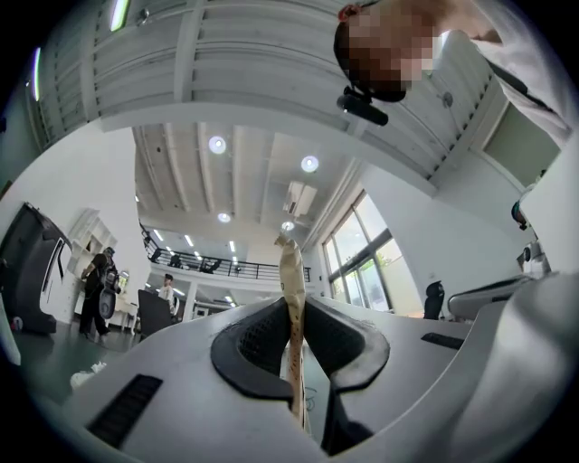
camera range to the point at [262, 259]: 19 ft
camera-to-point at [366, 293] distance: 11 ft
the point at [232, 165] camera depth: 15 ft
